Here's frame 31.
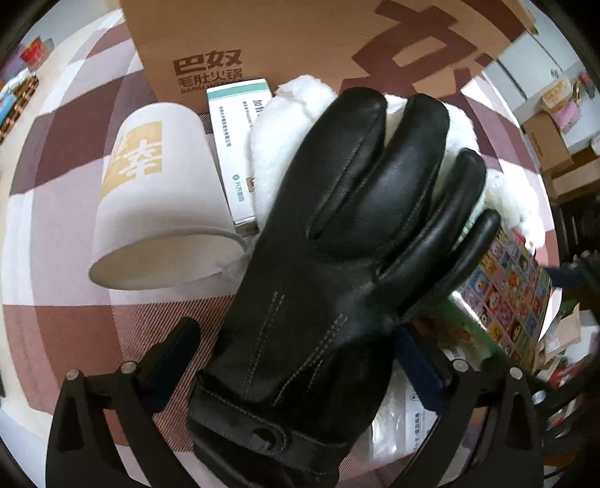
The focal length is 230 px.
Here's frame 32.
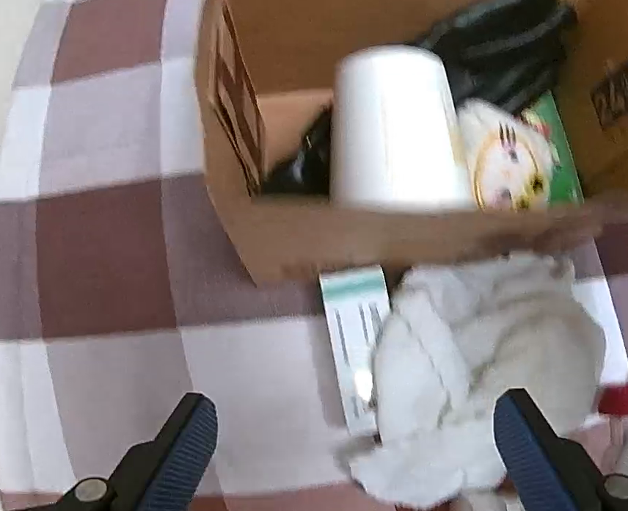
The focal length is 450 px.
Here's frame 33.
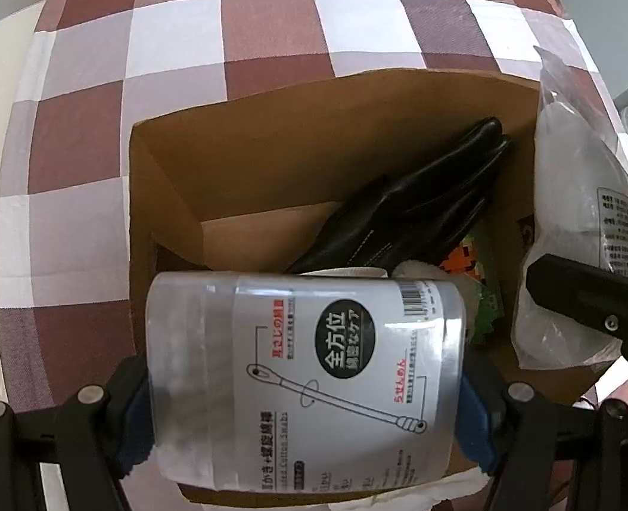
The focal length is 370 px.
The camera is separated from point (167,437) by 0.091 m.
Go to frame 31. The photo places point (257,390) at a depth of 0.083 m.
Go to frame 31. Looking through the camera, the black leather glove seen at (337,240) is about 0.077 m away.
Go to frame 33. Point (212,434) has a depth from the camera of 0.092 m.
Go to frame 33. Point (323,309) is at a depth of 0.096 m.
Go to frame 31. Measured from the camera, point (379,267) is 0.076 m away.
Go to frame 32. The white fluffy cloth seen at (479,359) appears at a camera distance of 0.208 m.
